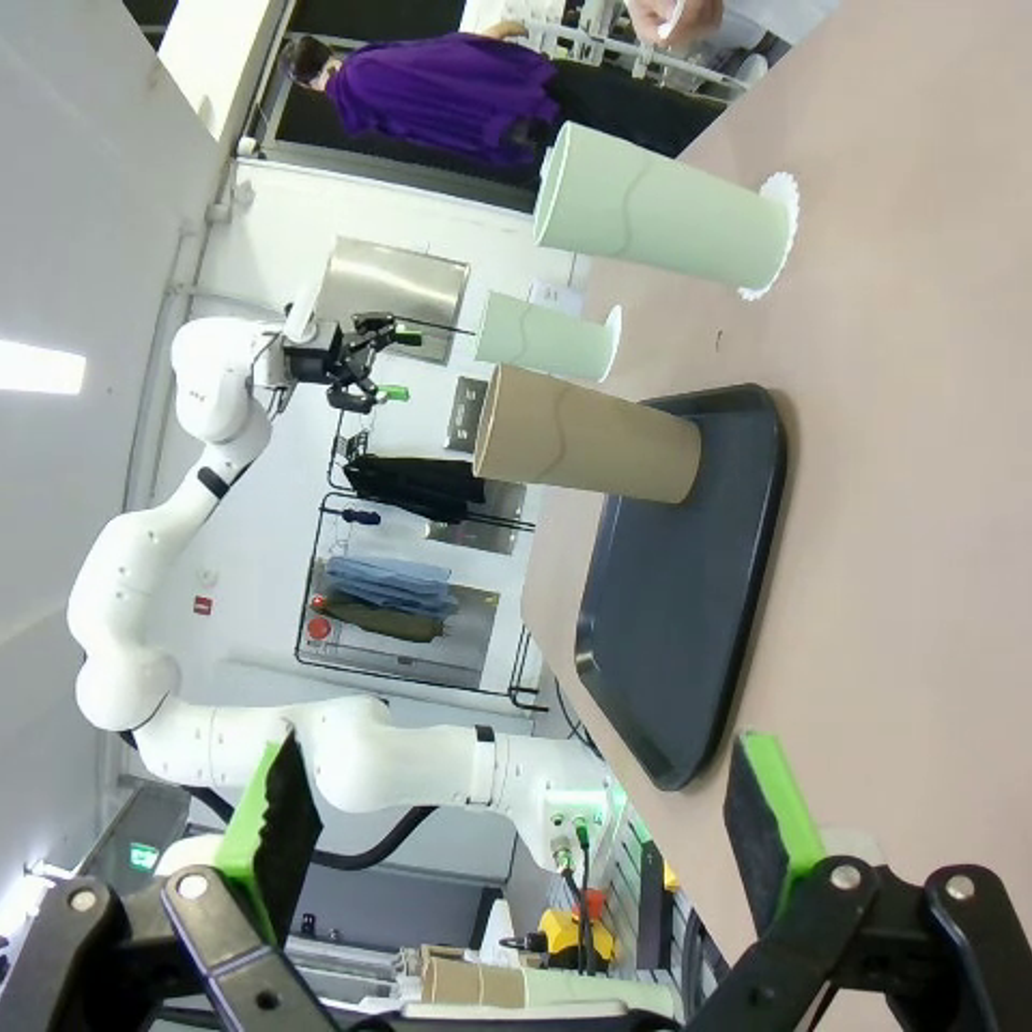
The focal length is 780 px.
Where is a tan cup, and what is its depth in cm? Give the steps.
Position in the image: (549, 431)
Endpoints: (480, 417), (697, 461)
Size in pixels = √((697 - 480)² + (461 - 417)²) = 221 px
Actual size ≈ 16.0 cm
Distance = focal length · actual size / size in pixels = 780 · 16.0 / 221 = 56.5 cm
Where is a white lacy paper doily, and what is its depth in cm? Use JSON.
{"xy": [779, 188], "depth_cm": 48.3}
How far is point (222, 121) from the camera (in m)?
3.648
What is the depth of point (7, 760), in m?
2.767
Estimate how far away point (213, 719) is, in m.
0.948
